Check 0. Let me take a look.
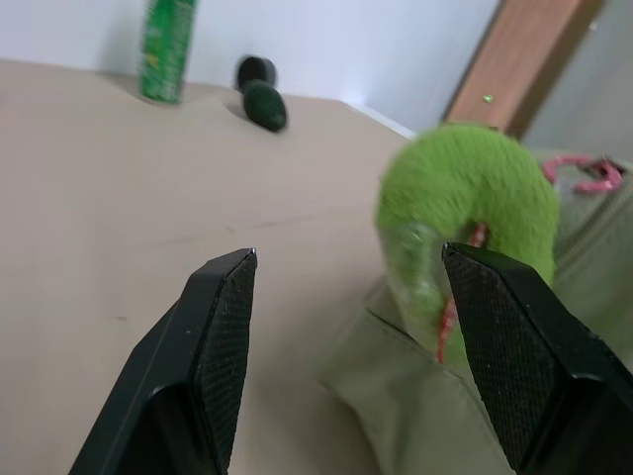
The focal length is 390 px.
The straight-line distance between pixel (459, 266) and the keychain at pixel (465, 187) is 28 millimetres.
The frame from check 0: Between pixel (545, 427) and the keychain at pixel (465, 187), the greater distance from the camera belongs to the keychain at pixel (465, 187).
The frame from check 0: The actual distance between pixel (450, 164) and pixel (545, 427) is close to 74 millimetres.
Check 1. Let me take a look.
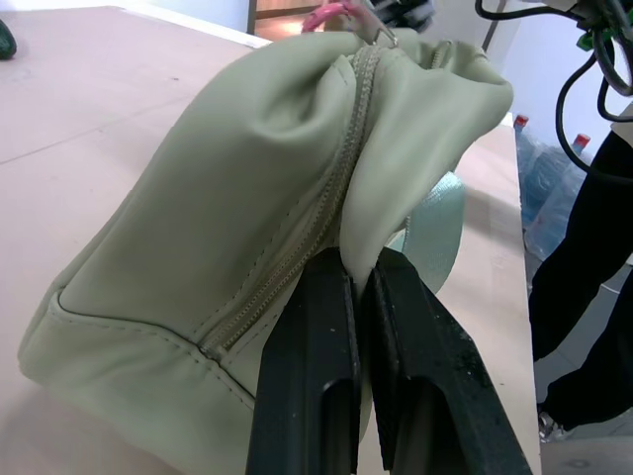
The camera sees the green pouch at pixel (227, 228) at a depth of 90 millimetres.
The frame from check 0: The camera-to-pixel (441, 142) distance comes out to 116 millimetres.
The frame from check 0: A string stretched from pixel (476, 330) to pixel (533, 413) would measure 23 millimetres.
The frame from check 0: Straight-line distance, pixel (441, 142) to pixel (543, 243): 42 millimetres.
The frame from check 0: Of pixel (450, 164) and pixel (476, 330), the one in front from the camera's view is pixel (476, 330).
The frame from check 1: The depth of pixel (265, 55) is 93 millimetres.
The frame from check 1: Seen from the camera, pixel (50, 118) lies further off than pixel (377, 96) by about 248 millimetres.
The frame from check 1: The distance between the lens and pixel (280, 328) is 67 millimetres.
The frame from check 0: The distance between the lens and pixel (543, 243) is 114 millimetres.
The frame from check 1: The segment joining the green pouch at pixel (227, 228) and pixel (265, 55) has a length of 42 millimetres.
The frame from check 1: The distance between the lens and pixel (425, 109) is 91 millimetres.
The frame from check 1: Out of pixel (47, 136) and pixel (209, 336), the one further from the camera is pixel (47, 136).
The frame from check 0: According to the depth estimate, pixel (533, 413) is 63 millimetres from the camera.
